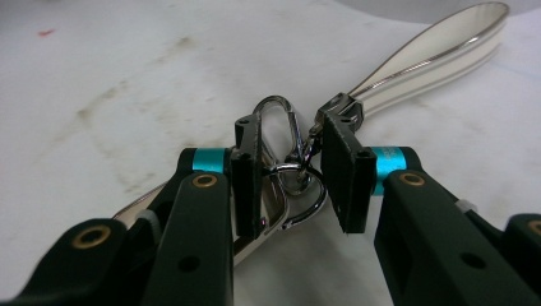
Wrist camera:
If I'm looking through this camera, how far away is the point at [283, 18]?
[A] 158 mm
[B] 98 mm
A
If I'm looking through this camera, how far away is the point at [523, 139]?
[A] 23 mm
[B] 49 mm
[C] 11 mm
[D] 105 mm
D
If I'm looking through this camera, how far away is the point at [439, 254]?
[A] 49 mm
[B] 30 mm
A
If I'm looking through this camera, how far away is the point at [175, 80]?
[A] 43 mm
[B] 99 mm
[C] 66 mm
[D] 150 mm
D
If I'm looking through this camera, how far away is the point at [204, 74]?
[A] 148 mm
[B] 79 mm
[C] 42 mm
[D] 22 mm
A
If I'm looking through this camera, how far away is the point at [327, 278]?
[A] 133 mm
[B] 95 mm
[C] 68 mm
B
